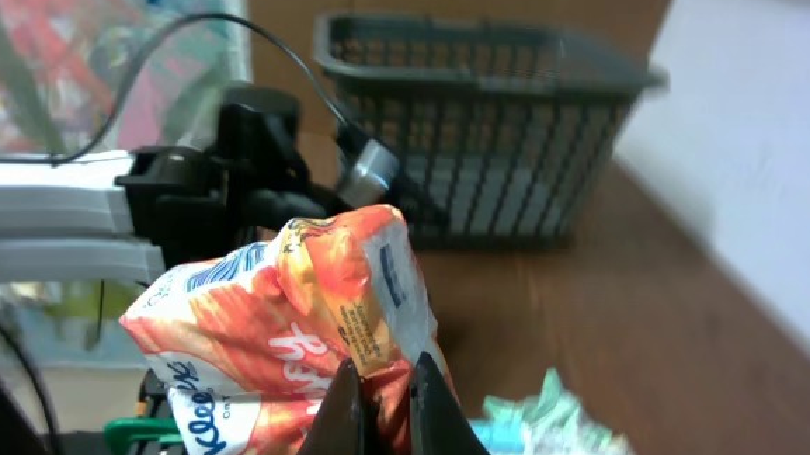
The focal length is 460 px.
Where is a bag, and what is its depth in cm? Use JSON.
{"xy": [247, 323], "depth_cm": 10.5}
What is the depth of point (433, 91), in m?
0.490
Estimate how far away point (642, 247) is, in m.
0.731
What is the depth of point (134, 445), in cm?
39.0
